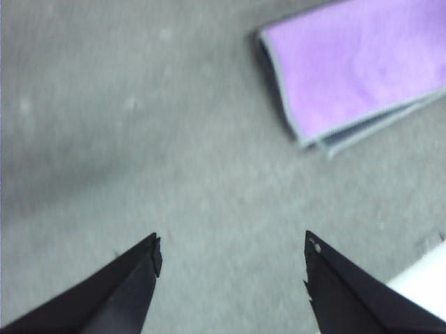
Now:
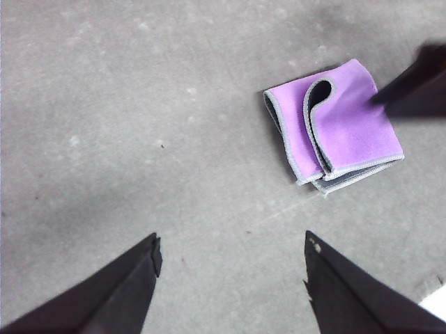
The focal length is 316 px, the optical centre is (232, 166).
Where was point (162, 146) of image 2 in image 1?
[134, 106]
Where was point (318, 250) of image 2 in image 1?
on the gripper
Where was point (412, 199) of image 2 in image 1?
[420, 152]
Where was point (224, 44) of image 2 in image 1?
out of view
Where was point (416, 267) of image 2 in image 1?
[418, 225]
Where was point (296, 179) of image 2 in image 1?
[296, 139]
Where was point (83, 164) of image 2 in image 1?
[42, 133]
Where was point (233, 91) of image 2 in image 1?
[217, 32]
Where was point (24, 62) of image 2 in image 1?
out of view
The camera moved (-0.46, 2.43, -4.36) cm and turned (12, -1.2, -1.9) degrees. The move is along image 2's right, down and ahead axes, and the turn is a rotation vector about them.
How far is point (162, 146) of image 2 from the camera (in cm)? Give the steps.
In image 1: (134, 106)
Lens distortion: small
With the camera's turn undone = (134, 106) rotated by (-12, 1.2, 1.9) degrees = (144, 170)
Parallax in y = 170 - 146 = 24 px
Pixels from centre = 170 - 166 = 4 px
Depth = (focal length · move down - pixels from centre · move ahead) / parallax = (316 · 2.43 - 4 · (-4.36)) / 24 = (767.88 - (-17.44)) / 24 = 785.32 / 24 = 32.7 cm
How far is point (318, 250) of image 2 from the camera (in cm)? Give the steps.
In image 1: it moves with the camera, so can't triangulate
Depth ≈ 10.8 cm
